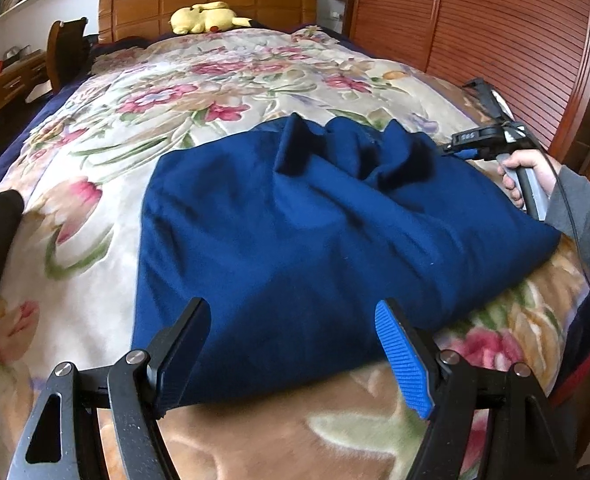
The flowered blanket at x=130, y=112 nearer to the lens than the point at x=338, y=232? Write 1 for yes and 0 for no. 0
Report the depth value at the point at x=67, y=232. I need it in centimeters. 23.7 cm
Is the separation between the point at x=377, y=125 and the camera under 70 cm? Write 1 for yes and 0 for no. 1
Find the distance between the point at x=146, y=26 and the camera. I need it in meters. 1.056 m
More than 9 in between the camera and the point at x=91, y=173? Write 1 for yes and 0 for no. 1
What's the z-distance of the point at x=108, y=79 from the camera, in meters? 0.694 m
